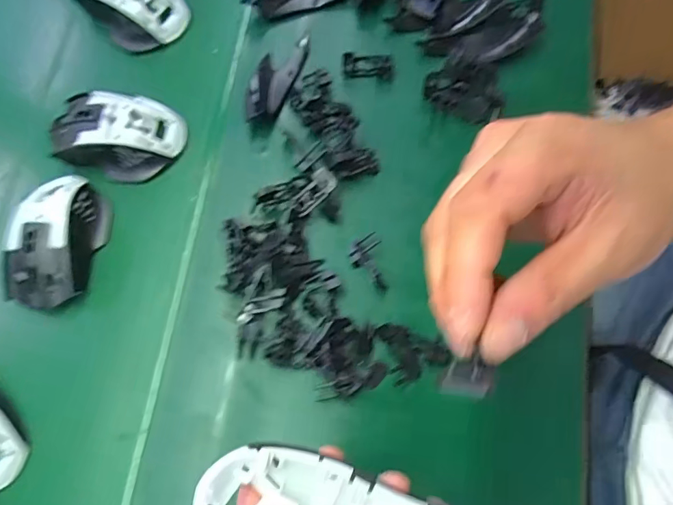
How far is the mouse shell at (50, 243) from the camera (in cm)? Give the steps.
Edges: (57, 178), (56, 311)
Actual size ≈ 10.8 cm
Apparent size = √((57 - 56)² + (311 - 178)²) = 133 px
Focal length ≈ 470 px
Depth = focal length · actual size / apparent size = 470 · 10.8 / 133 = 38.2 cm
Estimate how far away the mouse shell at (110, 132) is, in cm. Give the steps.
Edges: (49, 137), (187, 137)
Actual size ≈ 11.8 cm
Apparent size = 187 - 49 = 138 px
Depth = focal length · actual size / apparent size = 470 · 11.8 / 138 = 40.2 cm
